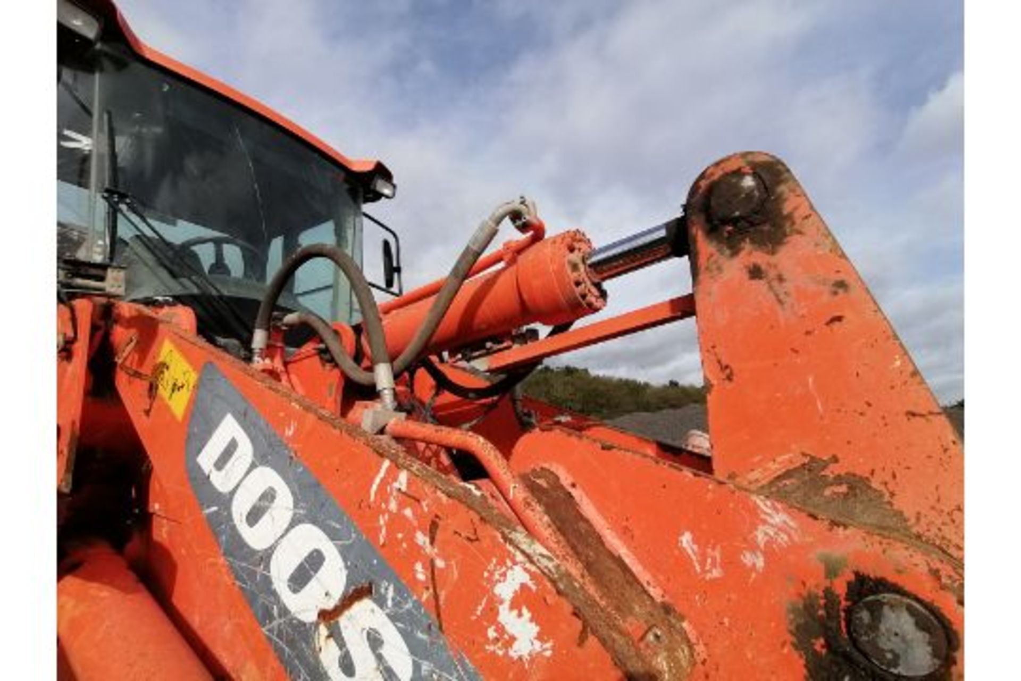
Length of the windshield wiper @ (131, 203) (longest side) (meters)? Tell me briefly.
Estimated 0.95 m.
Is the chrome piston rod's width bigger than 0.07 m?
Yes.
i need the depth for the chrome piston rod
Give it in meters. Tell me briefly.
Its depth is about 2.13 m.
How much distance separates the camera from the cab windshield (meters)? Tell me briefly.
The depth is 3.12 m.
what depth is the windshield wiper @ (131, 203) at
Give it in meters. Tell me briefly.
The depth is 2.92 m.
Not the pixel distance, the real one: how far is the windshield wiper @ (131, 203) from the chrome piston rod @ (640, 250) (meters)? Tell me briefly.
1.83 m
